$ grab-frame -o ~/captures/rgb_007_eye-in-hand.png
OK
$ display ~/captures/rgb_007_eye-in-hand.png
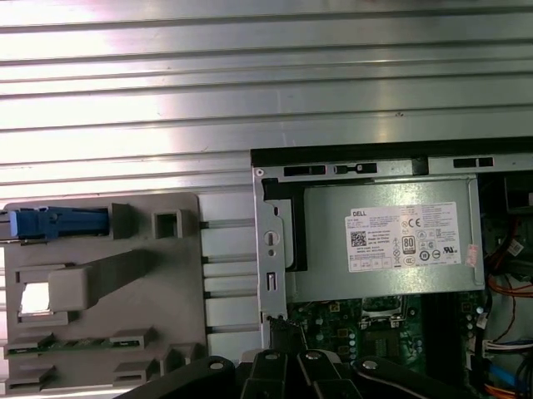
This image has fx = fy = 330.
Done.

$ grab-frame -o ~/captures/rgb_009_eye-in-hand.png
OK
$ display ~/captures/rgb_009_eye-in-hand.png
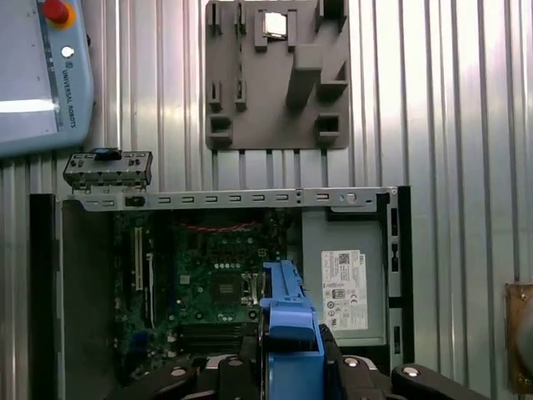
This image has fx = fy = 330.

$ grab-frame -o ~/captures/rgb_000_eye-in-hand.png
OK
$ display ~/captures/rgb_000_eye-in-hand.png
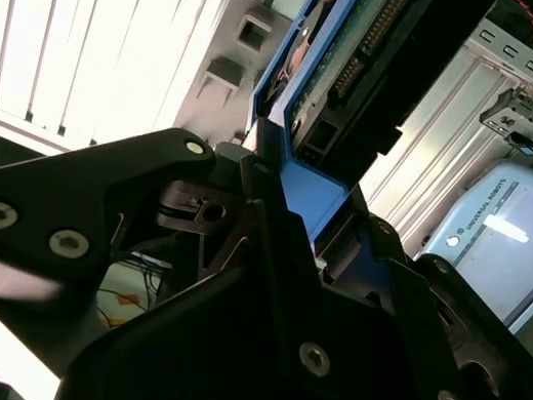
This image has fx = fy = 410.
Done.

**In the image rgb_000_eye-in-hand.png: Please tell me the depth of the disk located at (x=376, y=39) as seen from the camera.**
roughly 0.117 m

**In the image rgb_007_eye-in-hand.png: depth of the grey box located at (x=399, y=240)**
roughly 0.221 m

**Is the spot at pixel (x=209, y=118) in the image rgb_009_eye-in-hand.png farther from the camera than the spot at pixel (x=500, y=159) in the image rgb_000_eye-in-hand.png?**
no

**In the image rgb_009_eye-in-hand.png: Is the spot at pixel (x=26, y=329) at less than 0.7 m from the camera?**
yes

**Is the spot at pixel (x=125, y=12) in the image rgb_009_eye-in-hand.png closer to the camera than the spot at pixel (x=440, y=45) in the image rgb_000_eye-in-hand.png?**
no

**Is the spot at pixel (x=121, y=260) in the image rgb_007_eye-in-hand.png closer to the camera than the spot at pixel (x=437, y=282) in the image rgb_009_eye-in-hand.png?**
yes

